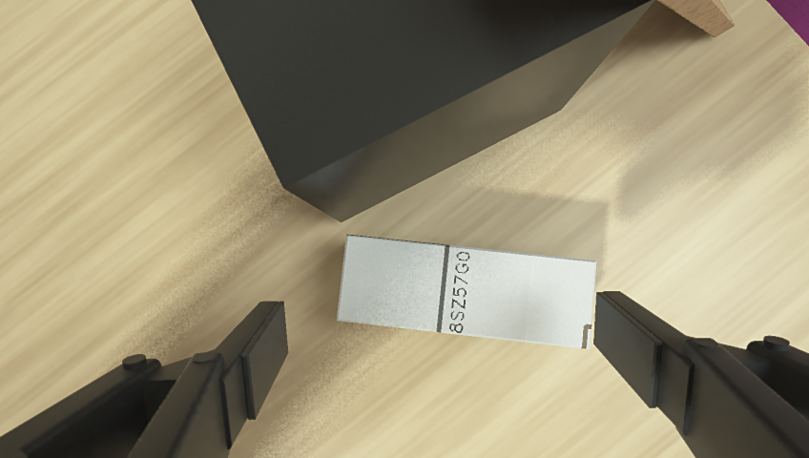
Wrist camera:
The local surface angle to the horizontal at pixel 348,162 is 90 degrees.
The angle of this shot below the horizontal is 85 degrees.
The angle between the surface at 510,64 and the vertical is 89 degrees.
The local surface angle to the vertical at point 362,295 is 90 degrees.
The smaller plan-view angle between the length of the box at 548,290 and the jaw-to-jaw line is 8 degrees.
